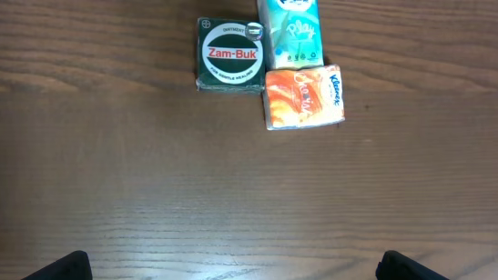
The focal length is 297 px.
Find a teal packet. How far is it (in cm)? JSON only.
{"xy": [289, 31], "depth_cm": 26.7}
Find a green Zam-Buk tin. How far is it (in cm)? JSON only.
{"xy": [230, 56], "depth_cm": 27.0}
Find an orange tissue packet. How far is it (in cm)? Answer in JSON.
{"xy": [303, 95], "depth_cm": 27.2}
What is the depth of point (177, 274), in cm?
29.4
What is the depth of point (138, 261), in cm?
28.9
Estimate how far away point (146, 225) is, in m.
0.289
